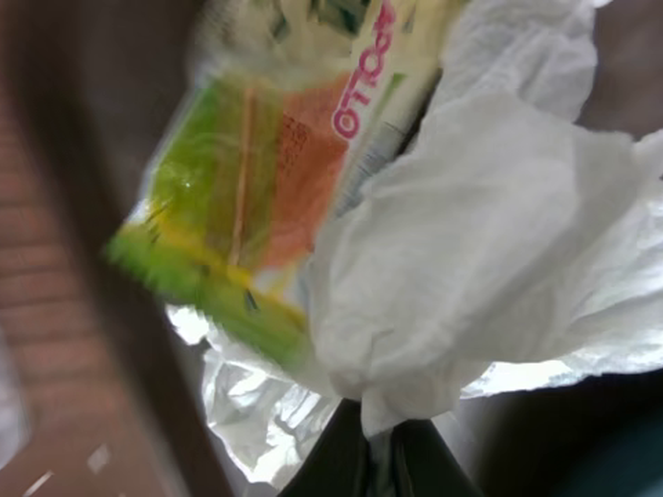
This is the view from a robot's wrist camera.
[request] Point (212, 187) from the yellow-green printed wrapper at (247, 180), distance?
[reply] 0.9 centimetres
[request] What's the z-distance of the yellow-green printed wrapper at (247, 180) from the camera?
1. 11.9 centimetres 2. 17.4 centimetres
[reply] 1. 11.9 centimetres
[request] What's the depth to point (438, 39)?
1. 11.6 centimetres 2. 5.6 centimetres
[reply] 1. 11.6 centimetres
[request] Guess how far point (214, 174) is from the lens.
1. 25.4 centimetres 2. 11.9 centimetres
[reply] 2. 11.9 centimetres
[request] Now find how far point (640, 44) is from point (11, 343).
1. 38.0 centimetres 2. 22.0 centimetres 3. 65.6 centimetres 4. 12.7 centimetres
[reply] 2. 22.0 centimetres
